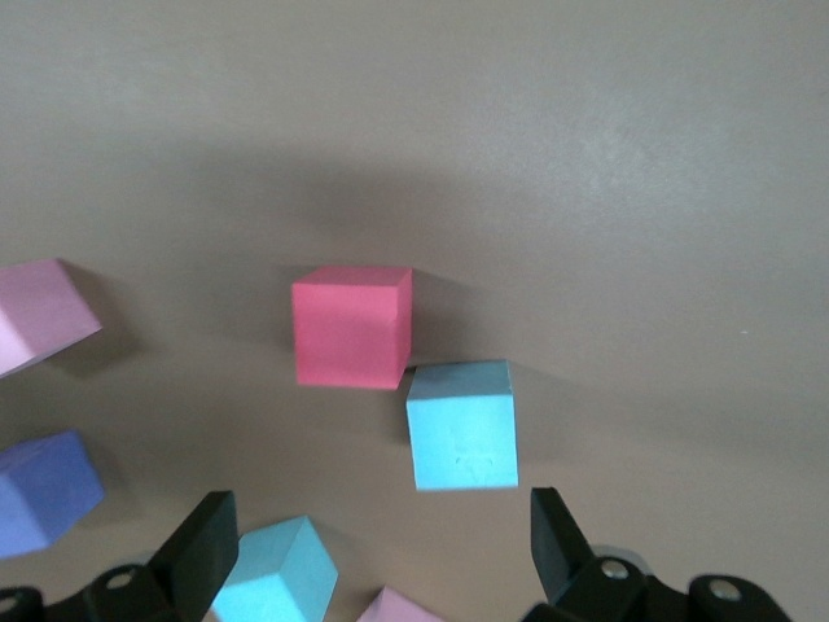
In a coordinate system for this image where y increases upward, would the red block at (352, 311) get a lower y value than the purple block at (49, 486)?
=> no
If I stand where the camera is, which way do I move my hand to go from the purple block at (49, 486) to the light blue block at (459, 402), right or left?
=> right
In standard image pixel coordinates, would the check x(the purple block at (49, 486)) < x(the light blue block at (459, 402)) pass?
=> yes
